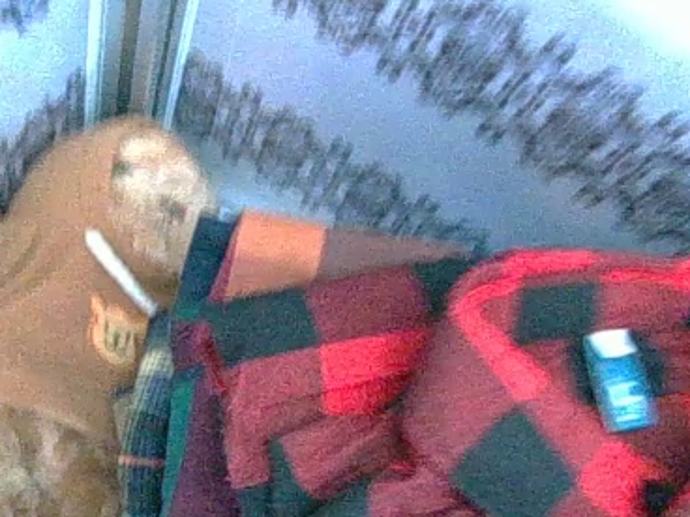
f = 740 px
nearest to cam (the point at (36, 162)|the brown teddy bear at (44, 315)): brown teddy bear at (44, 315)
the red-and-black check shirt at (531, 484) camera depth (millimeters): 221
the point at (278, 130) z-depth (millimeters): 441
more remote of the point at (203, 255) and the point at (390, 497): point at (203, 255)
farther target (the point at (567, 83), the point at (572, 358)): point at (567, 83)
